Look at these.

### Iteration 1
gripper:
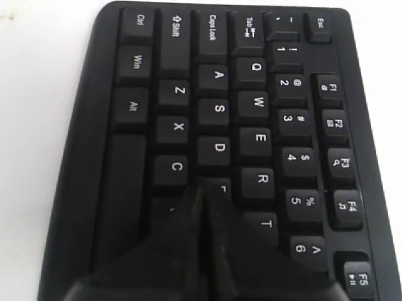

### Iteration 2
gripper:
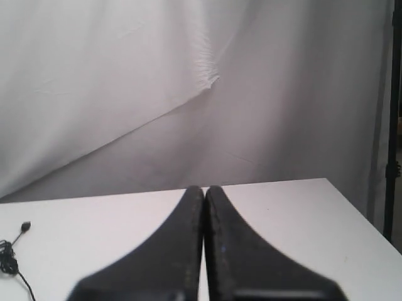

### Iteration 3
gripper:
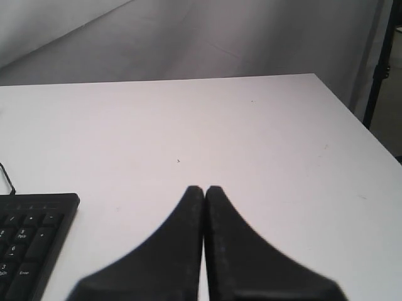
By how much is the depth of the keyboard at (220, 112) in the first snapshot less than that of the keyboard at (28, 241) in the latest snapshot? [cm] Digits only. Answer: 15.6
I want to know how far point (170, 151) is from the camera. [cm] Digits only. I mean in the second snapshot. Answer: 92.9
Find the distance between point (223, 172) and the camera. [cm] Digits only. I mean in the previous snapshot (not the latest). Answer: 95.8
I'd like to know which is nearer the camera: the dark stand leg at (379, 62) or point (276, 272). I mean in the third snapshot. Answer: point (276, 272)
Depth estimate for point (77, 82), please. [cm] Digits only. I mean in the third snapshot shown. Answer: 89.9
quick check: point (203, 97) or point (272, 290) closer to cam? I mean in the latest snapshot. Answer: point (272, 290)
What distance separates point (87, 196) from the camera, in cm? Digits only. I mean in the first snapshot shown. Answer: 13.3
